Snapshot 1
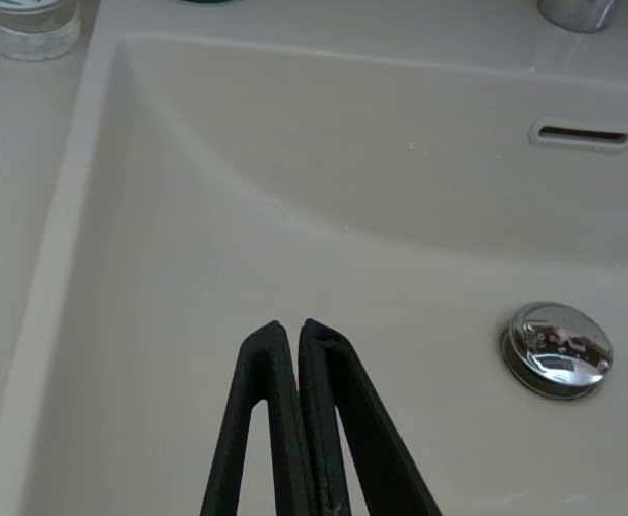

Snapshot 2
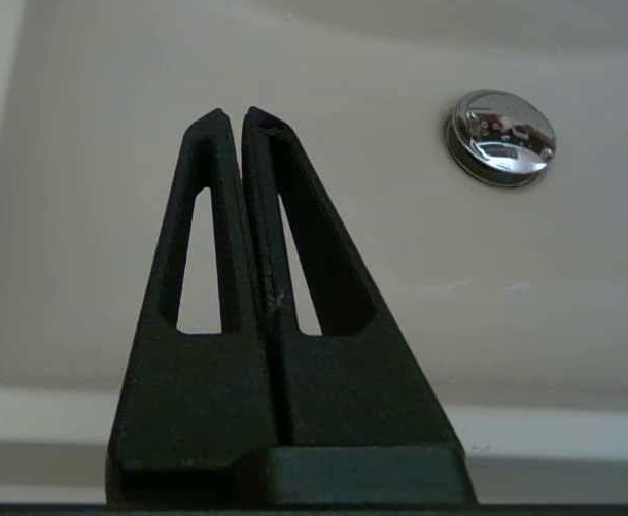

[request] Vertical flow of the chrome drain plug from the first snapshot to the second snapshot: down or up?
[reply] Up
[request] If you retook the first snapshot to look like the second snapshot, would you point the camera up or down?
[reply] Down
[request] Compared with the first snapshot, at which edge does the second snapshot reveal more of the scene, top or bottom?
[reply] Bottom
